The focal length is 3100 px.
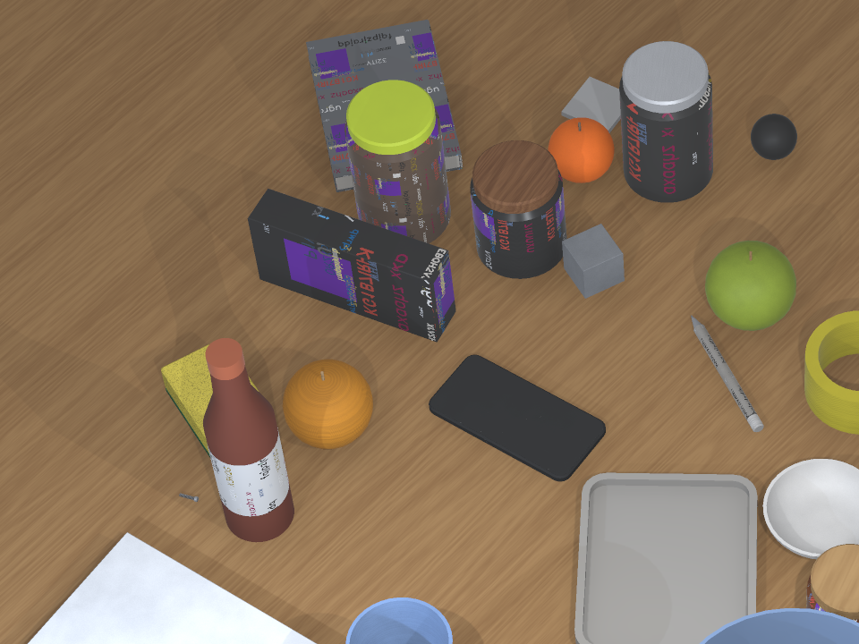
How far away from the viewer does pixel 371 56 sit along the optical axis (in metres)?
2.961

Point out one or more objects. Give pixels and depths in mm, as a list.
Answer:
- bottle (245, 449): 2550 mm
- pen (727, 376): 2711 mm

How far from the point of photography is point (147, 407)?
275.5cm

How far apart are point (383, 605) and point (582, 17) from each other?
2.460 feet

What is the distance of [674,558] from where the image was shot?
260.9cm

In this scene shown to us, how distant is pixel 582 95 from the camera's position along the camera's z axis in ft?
9.612

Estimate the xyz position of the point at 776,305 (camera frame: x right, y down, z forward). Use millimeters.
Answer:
(302, -14, 2706)

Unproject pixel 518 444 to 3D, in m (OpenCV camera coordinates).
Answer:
(0.077, 0.106, 2.688)

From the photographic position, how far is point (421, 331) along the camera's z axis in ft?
9.087

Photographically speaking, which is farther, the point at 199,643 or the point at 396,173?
the point at 396,173

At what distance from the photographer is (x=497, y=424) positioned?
2.702 m

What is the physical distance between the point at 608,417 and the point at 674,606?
0.673ft

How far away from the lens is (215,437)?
2.551 metres

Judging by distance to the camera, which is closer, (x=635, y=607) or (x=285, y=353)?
(x=635, y=607)

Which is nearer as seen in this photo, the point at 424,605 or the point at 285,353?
the point at 424,605

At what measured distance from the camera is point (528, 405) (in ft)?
8.897

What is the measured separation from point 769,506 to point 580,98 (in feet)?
1.652

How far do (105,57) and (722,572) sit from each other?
84.3 centimetres
